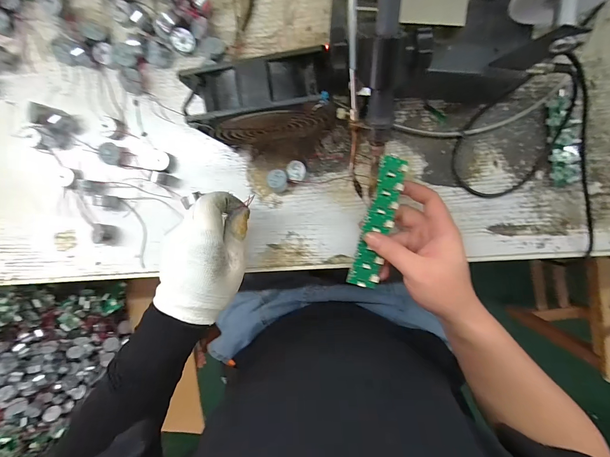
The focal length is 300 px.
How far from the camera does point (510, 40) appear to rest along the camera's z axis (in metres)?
0.259

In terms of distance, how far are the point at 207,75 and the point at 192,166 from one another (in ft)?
0.472

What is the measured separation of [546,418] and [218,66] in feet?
1.489

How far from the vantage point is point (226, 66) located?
233 millimetres

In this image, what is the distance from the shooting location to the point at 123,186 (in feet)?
1.177

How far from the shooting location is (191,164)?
36.0 cm

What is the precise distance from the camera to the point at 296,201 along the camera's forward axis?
13.98 inches

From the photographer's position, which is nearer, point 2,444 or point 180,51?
point 180,51

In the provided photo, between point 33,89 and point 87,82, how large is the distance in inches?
2.90

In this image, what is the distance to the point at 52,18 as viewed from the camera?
1.076 ft

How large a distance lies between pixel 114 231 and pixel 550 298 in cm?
117.0

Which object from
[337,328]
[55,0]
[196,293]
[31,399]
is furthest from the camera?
[31,399]

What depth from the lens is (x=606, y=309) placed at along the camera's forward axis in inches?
25.12

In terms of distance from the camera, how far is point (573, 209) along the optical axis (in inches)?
13.09

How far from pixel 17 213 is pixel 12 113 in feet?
0.396

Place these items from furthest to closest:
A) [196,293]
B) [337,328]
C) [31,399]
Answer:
[31,399] → [337,328] → [196,293]

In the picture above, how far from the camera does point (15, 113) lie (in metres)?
0.353

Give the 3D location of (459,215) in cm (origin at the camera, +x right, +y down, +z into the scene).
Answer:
(18.0, -1.6, 34.6)

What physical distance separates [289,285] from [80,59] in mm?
410

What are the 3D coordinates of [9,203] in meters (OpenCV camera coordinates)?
(-0.369, -0.032, 0.370)

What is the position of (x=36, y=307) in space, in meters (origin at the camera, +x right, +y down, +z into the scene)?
(-0.432, 0.128, 0.477)

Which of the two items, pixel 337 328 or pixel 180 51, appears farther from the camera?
pixel 337 328

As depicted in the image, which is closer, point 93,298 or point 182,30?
point 182,30
